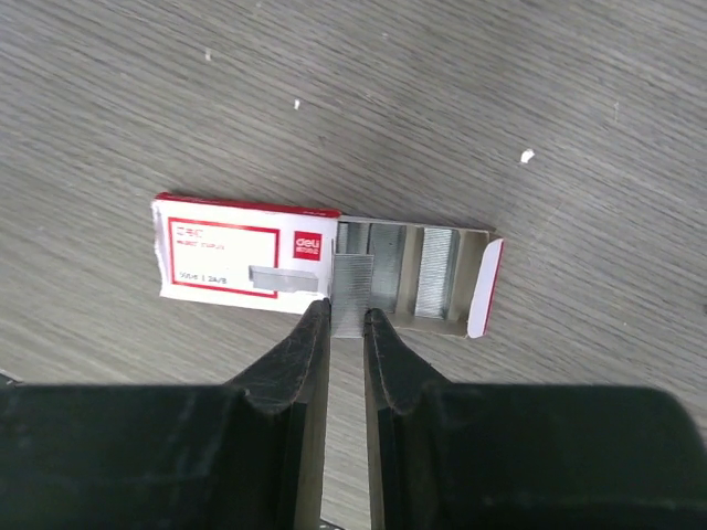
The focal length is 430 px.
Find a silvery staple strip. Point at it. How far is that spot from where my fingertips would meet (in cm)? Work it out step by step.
Where the fingertips would meet: at (347, 316), depth ~ 14.9 cm
Silvery staple strip: at (440, 242), depth ~ 15.8 cm
Forward = object depth - fingertip depth = 15.8 - 14.9 = 0.9 cm
Right of the fingertips ~ 3.4 cm
Down from the fingertips ~ -2.6 cm
Straight-line distance = sqrt(forward**2 + right**2 + down**2) = sqrt(0.9**2 + 3.4**2 + (-2.6)**2) = 4.4 cm
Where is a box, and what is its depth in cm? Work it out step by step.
Pixel: (227, 253)
Opposite edges: (156, 249), (492, 294)
Size in pixels = sqrt((492 - 156)**2 + (294 - 249)**2) = 339 px
Real size ~ 12.3 cm
Distance from the camera = focal length * real size / size in pixels = 430 * 12.3 / 339 = 15.6 cm
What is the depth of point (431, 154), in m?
0.15
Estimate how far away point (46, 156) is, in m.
0.17
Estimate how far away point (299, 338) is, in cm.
11.1
